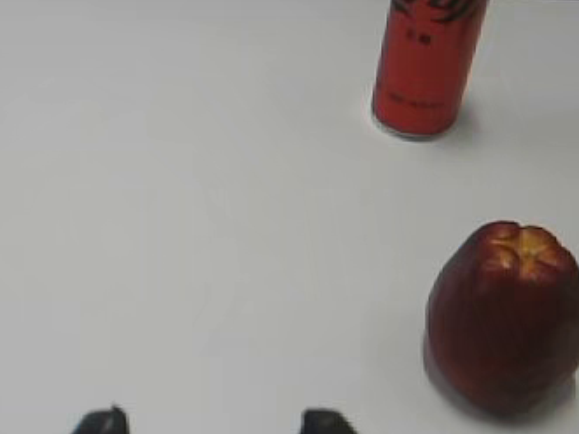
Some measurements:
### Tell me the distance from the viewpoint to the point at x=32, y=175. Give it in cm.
I'd estimate 50.1 centimeters.

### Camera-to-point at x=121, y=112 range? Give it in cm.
55.0 centimeters or so.

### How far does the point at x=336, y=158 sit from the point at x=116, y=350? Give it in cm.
It's about 19.0 centimeters.

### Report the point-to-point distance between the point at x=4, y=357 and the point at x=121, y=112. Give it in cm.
It comes to 20.0 centimeters.

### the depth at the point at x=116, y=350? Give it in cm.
41.3 centimeters, roughly.

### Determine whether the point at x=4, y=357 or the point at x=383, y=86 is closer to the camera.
The point at x=4, y=357 is nearer.

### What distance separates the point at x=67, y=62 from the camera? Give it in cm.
Roughly 58.9 centimeters.

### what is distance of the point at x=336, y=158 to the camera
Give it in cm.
Looks like 52.8 centimeters.

